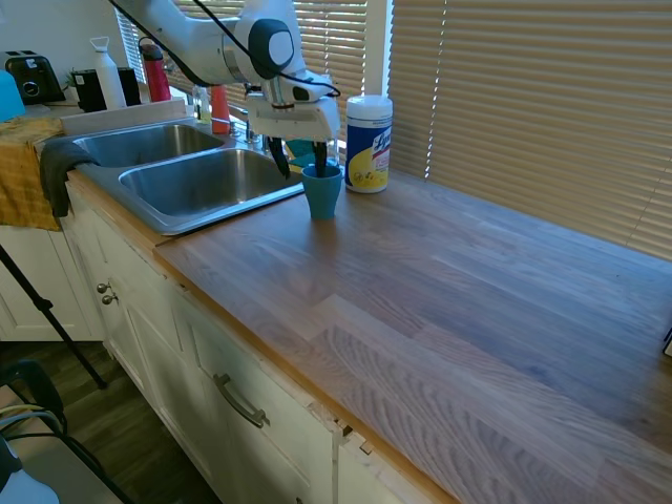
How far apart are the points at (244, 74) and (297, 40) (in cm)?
12.9
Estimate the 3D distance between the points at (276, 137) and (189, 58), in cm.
22.9
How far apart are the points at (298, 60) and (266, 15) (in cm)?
10.4
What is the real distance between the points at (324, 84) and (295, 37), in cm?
8.8
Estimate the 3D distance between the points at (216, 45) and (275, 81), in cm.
12.2
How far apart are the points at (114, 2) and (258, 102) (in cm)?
30.4
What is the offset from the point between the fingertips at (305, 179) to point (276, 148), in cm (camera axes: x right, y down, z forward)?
-5.6, -5.8, -2.3
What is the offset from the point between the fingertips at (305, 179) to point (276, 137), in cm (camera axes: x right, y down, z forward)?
-5.4, -7.7, -4.2
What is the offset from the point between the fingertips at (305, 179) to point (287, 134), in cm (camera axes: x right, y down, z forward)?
-2.9, -7.3, -6.9
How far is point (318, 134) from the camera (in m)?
0.759
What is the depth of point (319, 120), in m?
0.739
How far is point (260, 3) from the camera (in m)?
0.625
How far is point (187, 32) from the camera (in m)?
0.623
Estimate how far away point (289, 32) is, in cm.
64.7
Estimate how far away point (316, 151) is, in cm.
79.4
